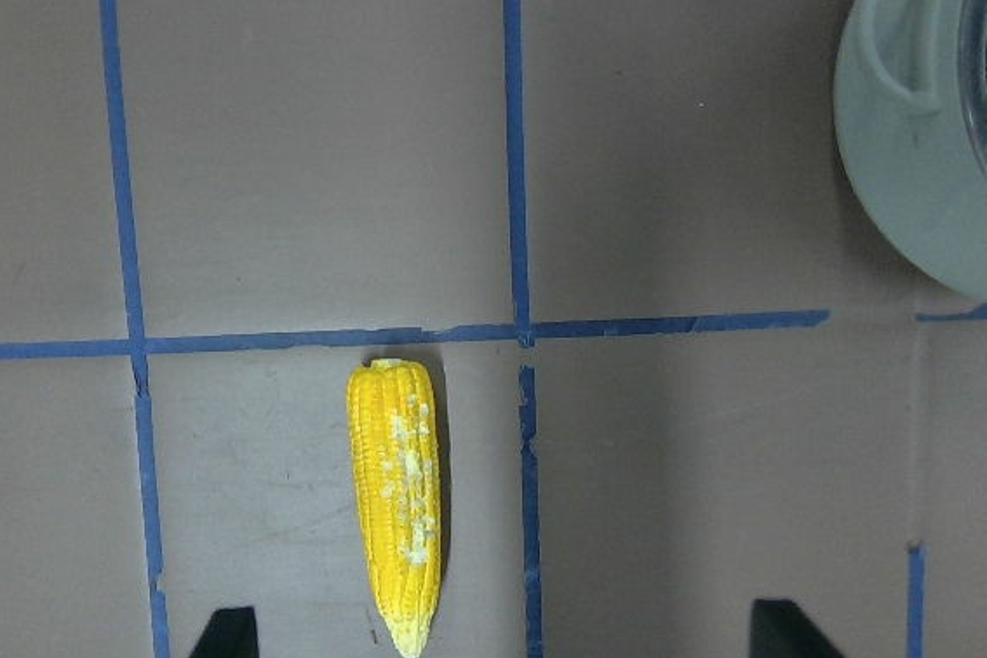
L/R of the corn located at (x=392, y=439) w.r.t. gripper ... left
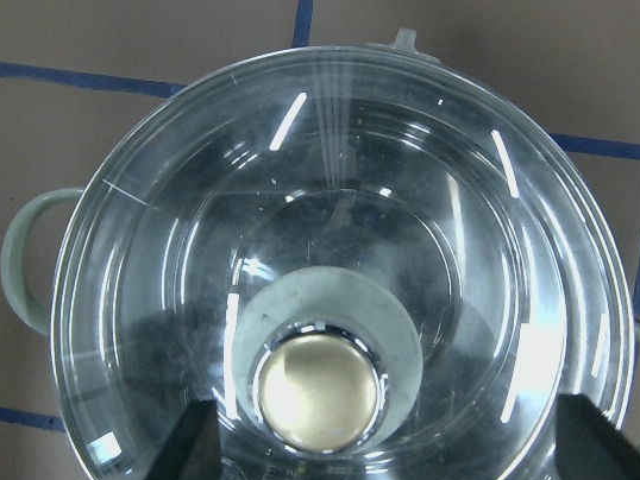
L/R of the pot handle located at (x=29, y=310) w.r.t. gripper ... left
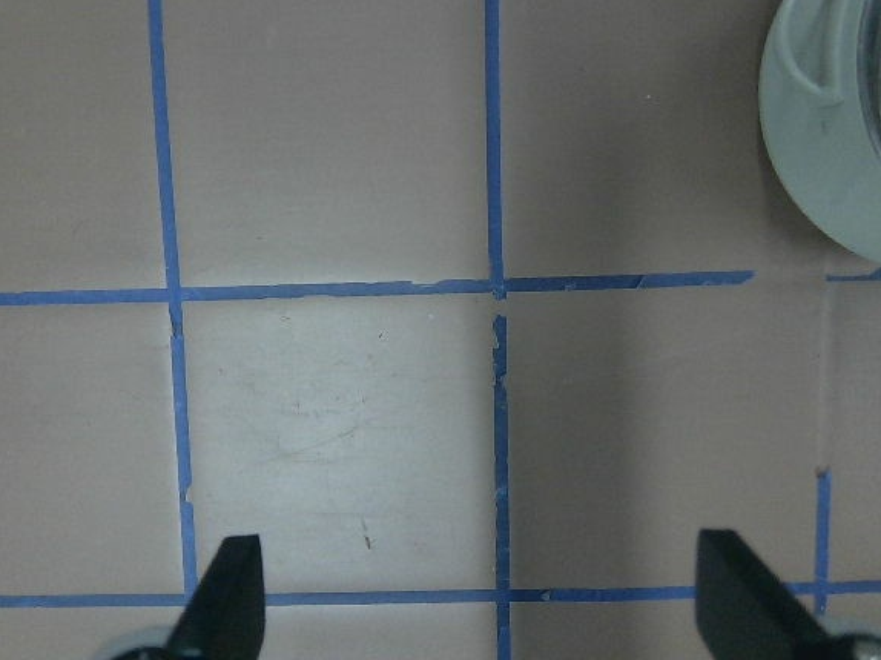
L/R of the pot handle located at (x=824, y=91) w.r.t. gripper ... right
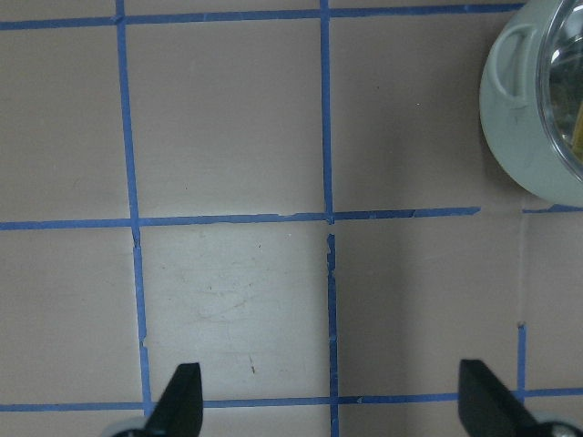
L/R of the pot handle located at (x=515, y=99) w.r.t. gripper ... right
